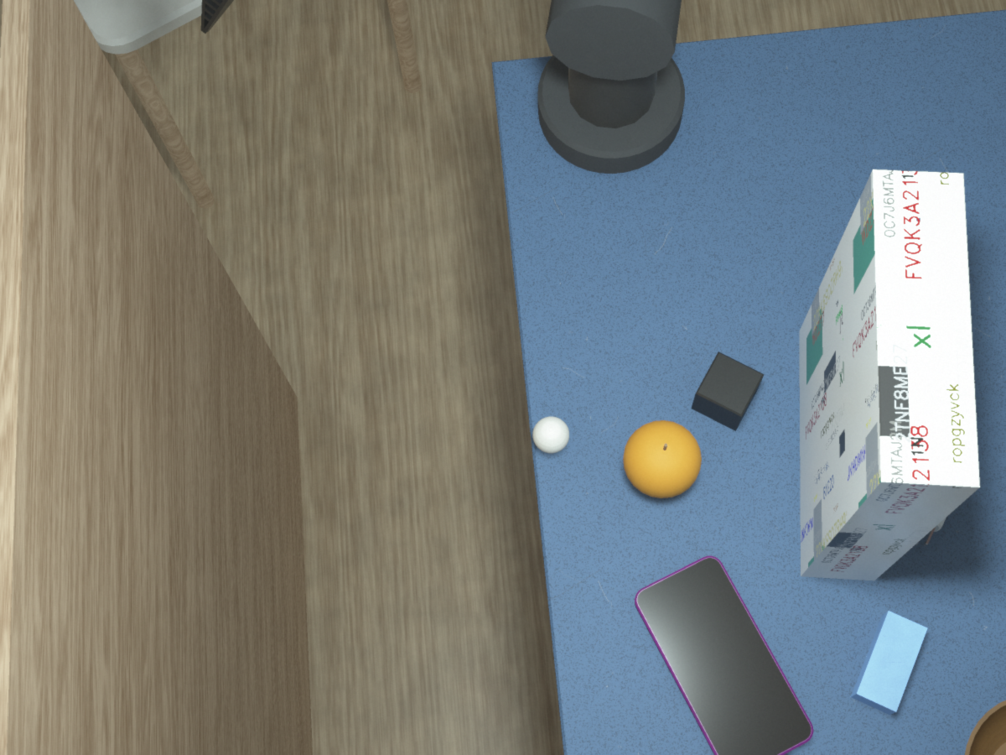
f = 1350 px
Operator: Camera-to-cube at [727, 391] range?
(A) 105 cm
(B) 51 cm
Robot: (A)
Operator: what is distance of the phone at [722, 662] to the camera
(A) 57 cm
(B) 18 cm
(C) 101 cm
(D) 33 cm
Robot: (C)
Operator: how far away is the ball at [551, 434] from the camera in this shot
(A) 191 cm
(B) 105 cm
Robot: (B)
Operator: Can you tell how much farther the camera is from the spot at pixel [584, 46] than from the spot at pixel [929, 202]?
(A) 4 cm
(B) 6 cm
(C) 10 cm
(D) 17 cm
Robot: (D)
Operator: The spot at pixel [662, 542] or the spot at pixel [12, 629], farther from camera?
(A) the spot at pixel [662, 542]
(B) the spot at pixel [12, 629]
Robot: (A)
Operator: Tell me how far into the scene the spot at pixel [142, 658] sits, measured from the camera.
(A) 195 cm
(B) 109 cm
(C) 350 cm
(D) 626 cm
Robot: (B)
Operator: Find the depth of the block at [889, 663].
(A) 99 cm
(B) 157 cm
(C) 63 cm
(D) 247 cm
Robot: (A)
